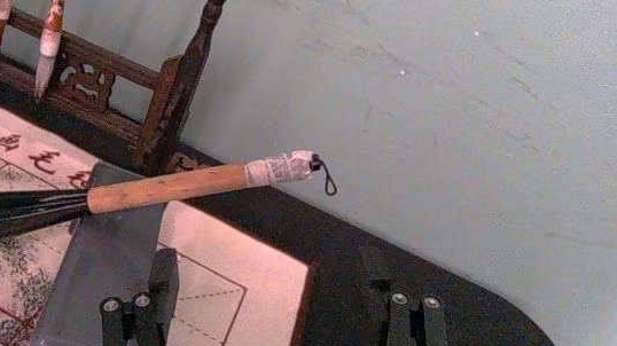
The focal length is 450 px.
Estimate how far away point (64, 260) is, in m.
0.213
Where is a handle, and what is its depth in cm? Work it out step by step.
Position in the image: (287, 167)
Edges: (87, 200), (311, 163)
Span in pixels = sqrt((311 - 87)^2 + (200 - 163)^2) = 227 px
Actual span ≈ 11.8 cm
Distance from the camera = focal length * actual span / span in pixels = 450 * 11.8 / 227 = 23.4 cm
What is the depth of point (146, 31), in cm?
43.4
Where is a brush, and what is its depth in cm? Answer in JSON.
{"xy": [52, 26], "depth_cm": 30.2}
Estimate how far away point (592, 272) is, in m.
0.395
